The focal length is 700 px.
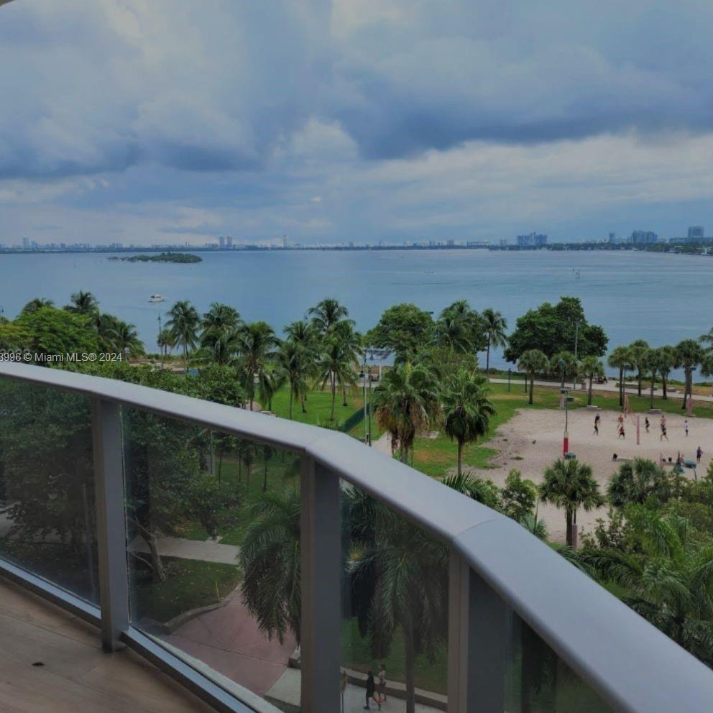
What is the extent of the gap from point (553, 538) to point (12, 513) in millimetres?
29422

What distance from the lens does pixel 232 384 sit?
36.7 meters

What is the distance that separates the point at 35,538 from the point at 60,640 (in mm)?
418

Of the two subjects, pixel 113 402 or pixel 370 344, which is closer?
pixel 113 402

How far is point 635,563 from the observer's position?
17466mm

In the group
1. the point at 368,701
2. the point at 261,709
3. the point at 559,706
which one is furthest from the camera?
the point at 261,709

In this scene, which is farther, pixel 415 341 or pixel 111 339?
pixel 415 341

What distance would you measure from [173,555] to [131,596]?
30 cm

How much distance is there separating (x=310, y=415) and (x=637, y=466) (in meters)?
21.4

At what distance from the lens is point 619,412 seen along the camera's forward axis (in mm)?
51066

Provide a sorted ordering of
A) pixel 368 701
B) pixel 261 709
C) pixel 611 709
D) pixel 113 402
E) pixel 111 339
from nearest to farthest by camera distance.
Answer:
1. pixel 611 709
2. pixel 368 701
3. pixel 261 709
4. pixel 113 402
5. pixel 111 339

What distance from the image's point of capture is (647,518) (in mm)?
17658

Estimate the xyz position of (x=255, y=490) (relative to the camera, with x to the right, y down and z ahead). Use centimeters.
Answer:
(-24, 32, 167)

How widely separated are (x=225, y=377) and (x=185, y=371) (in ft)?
31.1

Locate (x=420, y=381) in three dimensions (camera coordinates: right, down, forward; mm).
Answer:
(2552, 995, 28227)

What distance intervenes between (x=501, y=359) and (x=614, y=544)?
4170 cm

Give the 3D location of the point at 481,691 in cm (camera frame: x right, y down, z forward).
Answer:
(16, 44, 92)

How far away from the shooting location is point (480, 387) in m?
31.5

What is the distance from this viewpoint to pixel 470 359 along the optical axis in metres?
48.6

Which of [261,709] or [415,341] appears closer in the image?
[261,709]

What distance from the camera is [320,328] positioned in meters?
53.6

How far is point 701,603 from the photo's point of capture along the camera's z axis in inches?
577

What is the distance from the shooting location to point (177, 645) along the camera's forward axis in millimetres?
1990
